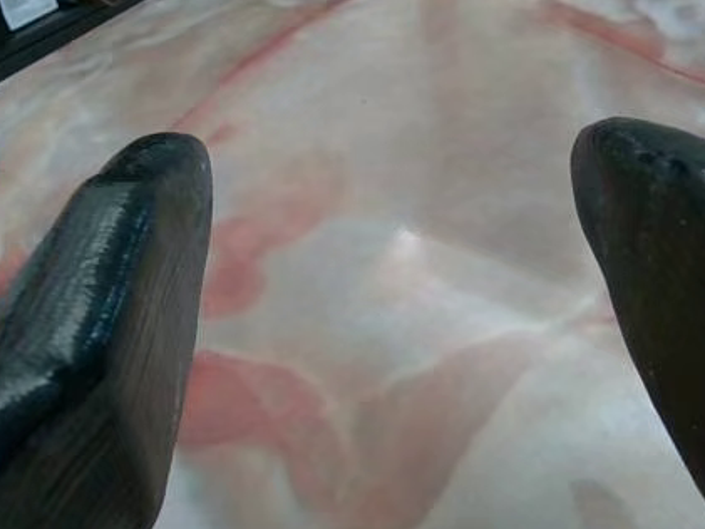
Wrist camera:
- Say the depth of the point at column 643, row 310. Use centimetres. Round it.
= 8
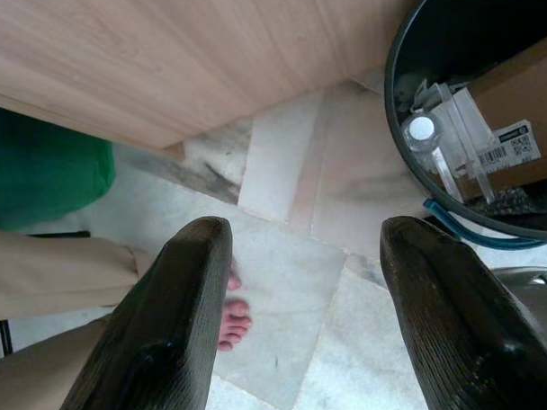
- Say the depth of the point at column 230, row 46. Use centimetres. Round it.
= 40
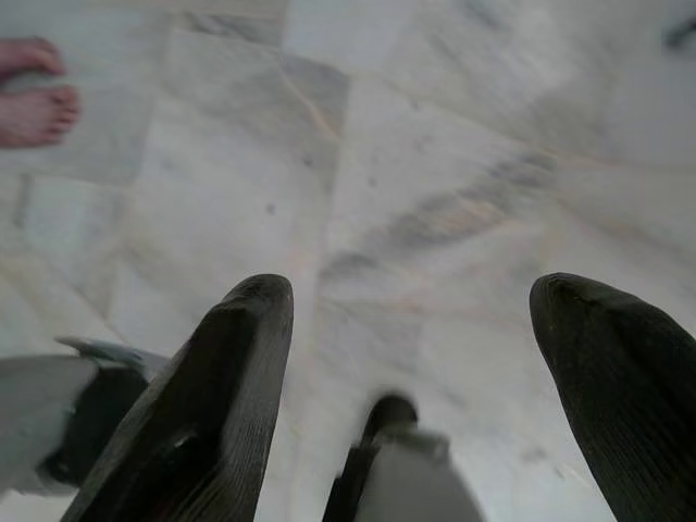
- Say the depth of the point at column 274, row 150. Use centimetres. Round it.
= 68
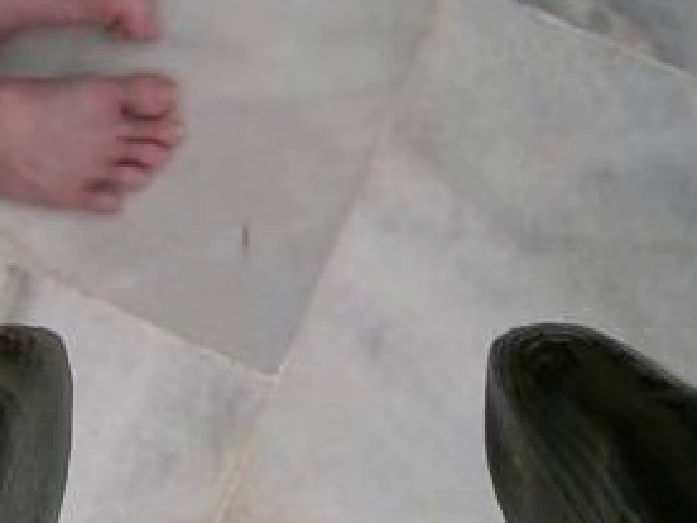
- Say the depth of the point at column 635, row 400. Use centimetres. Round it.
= 8
